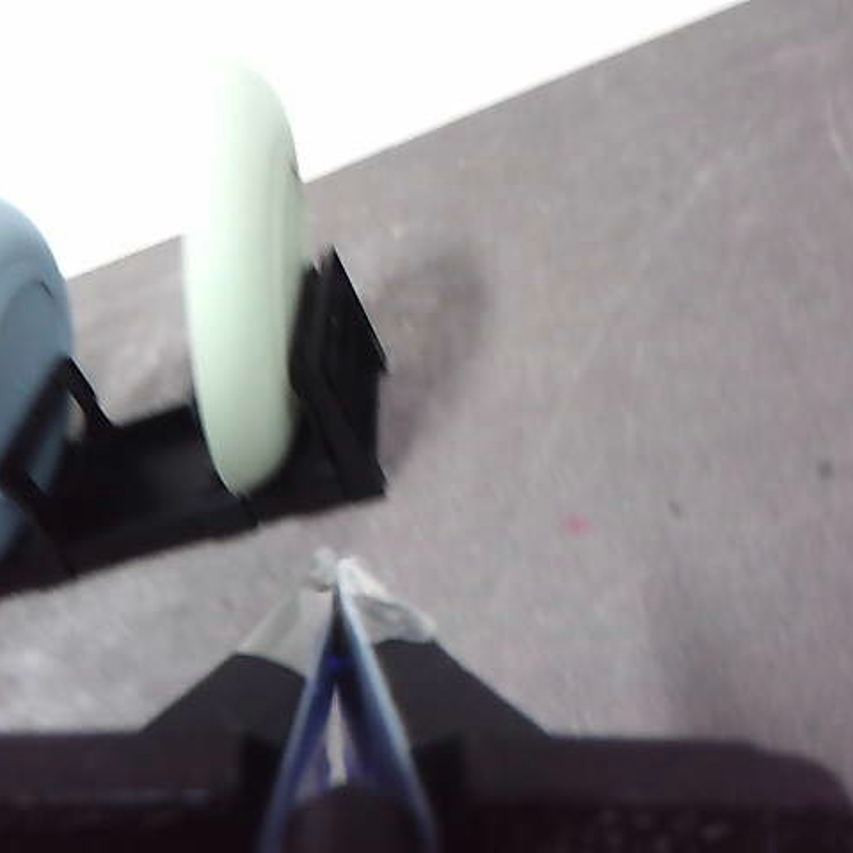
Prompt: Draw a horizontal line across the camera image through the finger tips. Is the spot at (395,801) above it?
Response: No.

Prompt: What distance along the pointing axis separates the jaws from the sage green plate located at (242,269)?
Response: 18.7 centimetres more.

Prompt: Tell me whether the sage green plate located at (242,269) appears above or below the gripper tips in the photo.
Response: In the photo, the sage green plate located at (242,269) is above the gripper tips.

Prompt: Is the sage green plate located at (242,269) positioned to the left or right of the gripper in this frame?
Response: Hmm, left.

